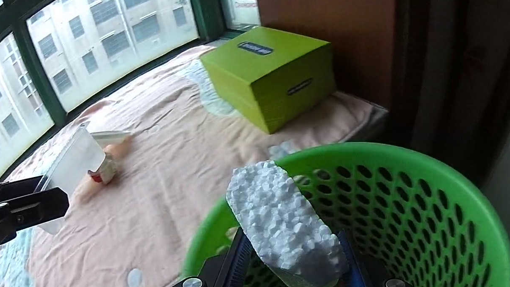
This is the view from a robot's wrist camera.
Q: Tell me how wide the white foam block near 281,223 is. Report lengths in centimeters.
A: 2.7
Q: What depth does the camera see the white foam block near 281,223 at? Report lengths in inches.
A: 3.7
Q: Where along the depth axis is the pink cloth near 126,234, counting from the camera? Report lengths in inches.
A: 10.7
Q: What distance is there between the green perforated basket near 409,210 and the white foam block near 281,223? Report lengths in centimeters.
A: 22.5
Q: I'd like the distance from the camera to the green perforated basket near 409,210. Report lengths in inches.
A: 10.7
